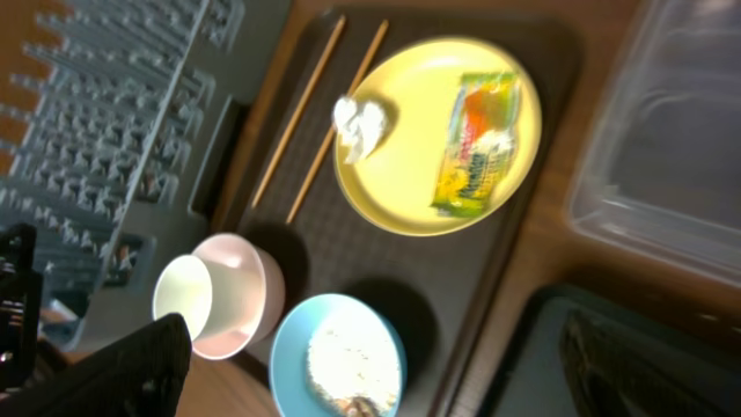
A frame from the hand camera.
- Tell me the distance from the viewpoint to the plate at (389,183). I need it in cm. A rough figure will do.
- 36 centimeters
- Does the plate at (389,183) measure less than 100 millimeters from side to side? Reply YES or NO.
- NO
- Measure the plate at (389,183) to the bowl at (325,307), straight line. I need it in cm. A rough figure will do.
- 13 centimeters
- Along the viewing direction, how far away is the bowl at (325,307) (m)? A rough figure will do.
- 0.34 meters
